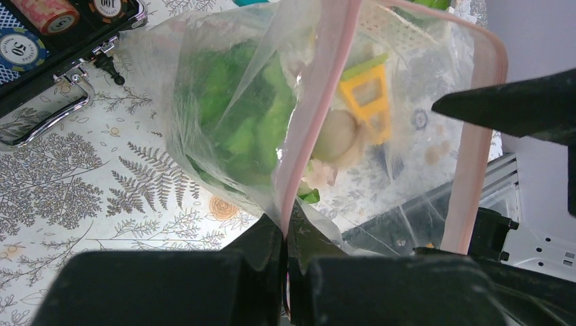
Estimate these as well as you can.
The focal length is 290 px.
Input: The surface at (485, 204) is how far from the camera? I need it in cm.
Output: 64.6 cm or so.
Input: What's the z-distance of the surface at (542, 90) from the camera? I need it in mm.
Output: Around 118 mm.
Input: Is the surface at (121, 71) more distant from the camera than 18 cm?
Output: yes
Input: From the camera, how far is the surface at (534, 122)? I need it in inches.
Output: 5.4 in or so.
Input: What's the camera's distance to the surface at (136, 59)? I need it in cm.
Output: Close to 33.9 cm.
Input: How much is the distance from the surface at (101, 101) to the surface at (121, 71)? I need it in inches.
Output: roughly 1.6 in
